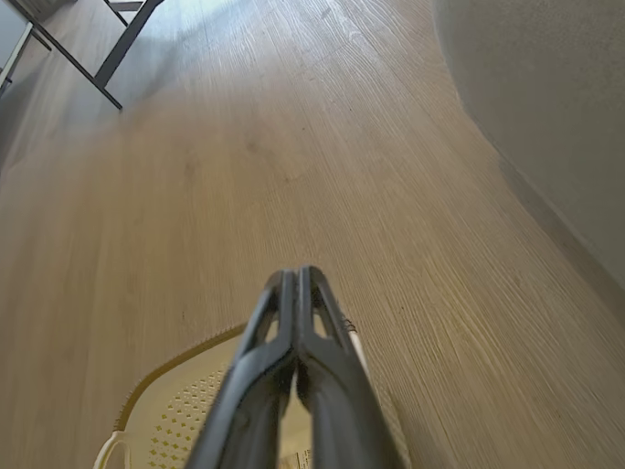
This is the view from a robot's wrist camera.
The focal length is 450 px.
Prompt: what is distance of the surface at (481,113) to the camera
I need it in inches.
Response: 17.7 inches.

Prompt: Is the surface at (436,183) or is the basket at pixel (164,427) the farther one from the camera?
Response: The surface at (436,183).

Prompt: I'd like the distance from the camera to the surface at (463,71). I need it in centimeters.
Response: 42.6 centimeters.

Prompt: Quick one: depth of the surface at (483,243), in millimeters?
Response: 562 millimeters.

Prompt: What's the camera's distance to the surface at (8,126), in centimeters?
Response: 189.3 centimeters.

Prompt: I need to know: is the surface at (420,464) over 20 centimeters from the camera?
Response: Yep.

